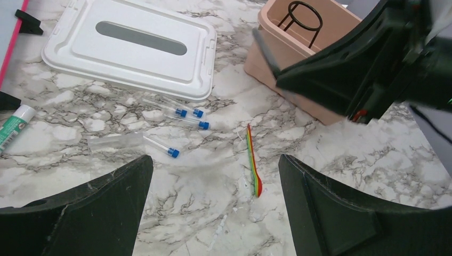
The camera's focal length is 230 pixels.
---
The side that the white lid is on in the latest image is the left.
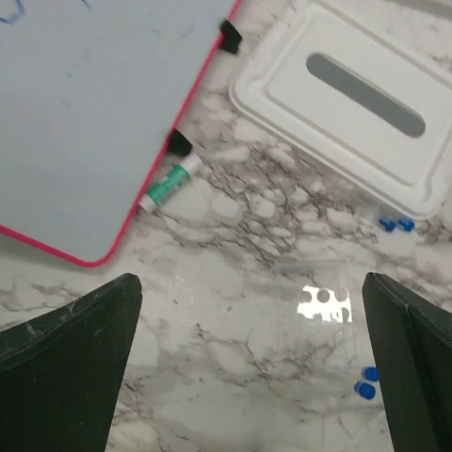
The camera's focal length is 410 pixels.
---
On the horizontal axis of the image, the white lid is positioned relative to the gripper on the right.
